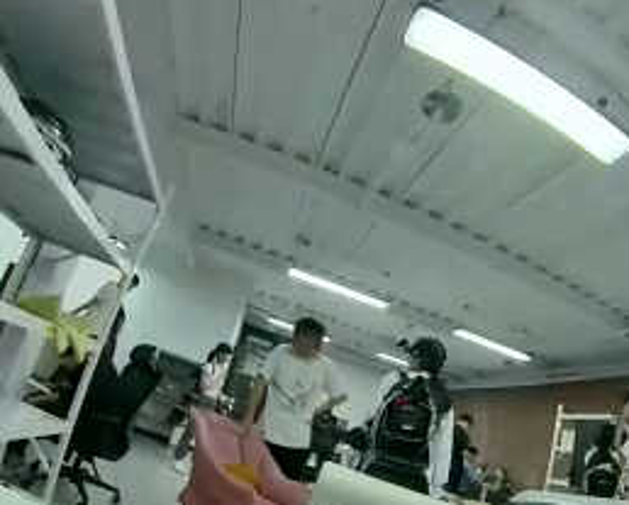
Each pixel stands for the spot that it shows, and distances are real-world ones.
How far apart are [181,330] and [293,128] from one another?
131.42 inches

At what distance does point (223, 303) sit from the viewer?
502.7cm

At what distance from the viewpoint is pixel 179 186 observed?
3724 mm

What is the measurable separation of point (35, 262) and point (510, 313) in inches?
182.48

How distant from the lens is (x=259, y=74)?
91.98 inches

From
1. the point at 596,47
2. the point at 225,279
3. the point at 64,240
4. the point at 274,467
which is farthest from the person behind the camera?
the point at 225,279

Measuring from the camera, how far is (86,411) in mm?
1881

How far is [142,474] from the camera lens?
2866 mm

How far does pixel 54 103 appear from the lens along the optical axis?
1358mm

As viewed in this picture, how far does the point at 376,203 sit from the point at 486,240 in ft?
3.492

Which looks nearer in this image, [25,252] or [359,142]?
[25,252]

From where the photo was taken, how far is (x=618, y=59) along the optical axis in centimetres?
131.1

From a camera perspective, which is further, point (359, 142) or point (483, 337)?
point (483, 337)

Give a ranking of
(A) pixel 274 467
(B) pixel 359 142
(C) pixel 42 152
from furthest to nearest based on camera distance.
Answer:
(B) pixel 359 142 > (A) pixel 274 467 > (C) pixel 42 152

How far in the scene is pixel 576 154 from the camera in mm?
2007

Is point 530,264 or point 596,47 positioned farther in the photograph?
point 530,264

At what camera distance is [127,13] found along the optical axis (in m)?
1.985

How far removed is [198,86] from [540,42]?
2148 mm

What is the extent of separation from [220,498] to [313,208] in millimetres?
2651

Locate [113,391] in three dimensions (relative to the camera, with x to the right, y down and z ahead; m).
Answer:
(-1.306, 0.852, 2.086)

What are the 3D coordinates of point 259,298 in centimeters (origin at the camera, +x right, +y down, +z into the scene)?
(-75.3, 62.2, 497.0)

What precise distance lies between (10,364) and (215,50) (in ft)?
7.111

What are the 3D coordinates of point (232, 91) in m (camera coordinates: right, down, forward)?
(-0.568, -1.140, 2.536)
